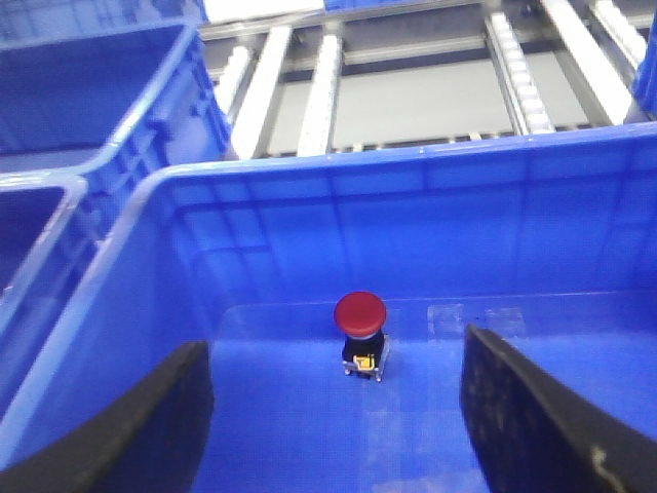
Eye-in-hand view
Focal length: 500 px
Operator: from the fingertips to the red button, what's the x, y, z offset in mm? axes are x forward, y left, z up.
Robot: (243, -19, -24)
